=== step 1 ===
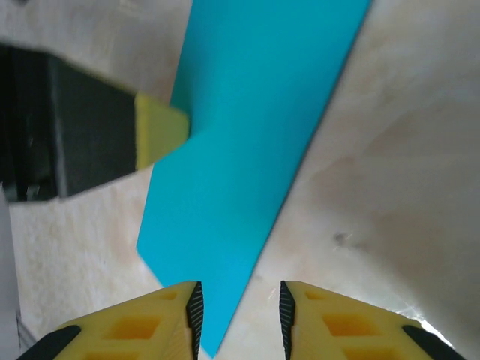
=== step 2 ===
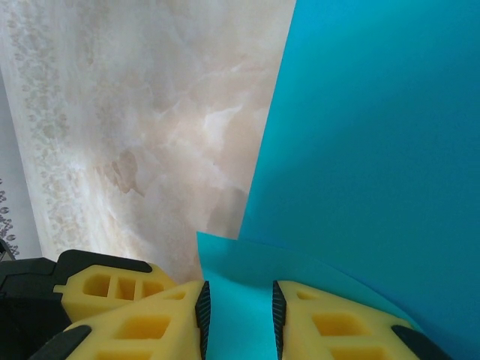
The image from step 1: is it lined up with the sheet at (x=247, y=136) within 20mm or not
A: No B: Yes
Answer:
A: No
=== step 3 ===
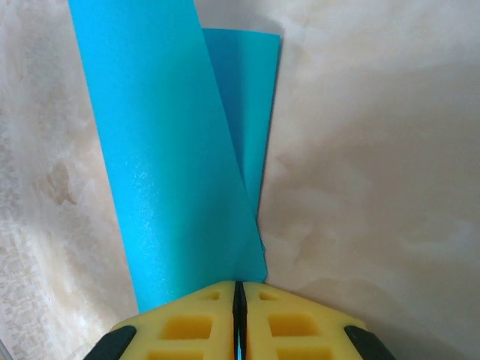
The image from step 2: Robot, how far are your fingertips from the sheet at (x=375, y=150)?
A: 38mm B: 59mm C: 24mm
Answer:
B: 59mm
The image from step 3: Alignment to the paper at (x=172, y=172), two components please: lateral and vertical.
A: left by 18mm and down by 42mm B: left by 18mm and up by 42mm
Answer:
B: left by 18mm and up by 42mm
